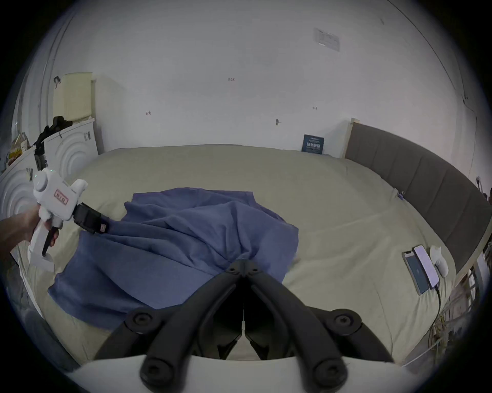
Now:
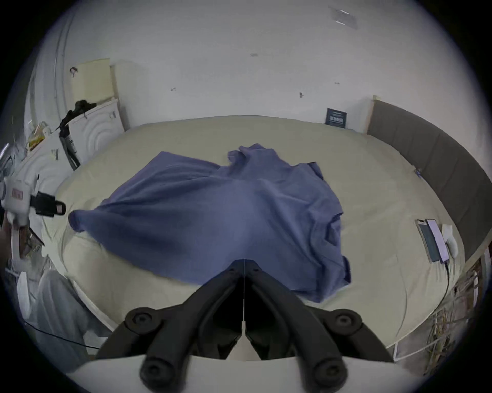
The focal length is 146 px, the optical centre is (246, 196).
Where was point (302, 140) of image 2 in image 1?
[277, 174]
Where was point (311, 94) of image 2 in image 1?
[288, 120]
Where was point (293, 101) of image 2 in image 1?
[269, 128]
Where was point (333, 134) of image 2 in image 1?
[311, 163]
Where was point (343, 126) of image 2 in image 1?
[320, 152]
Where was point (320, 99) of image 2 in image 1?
[296, 126]
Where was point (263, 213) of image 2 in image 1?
hidden
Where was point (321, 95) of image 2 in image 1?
[298, 121]
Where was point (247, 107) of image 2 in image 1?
[222, 135]
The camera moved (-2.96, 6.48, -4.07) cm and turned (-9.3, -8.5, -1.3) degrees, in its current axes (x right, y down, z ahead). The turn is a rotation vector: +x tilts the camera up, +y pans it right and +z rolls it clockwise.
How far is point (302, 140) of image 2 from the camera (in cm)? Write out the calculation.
Same point in image 1: (277, 174)
Lens distortion: too large to triangulate
Estimated depth ≈ 53.6 cm
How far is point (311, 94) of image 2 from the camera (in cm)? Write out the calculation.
Same point in image 1: (288, 120)
Lens distortion: too large to triangulate
Estimated depth ≈ 79.6 cm
